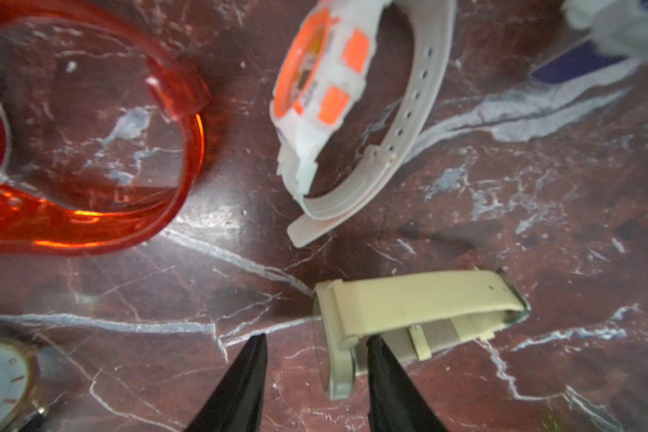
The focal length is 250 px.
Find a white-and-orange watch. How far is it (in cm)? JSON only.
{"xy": [318, 89], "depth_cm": 5.3}
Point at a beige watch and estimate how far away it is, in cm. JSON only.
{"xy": [428, 312], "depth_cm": 8.0}
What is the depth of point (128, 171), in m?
0.09
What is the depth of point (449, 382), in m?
0.13
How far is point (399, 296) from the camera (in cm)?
8.2
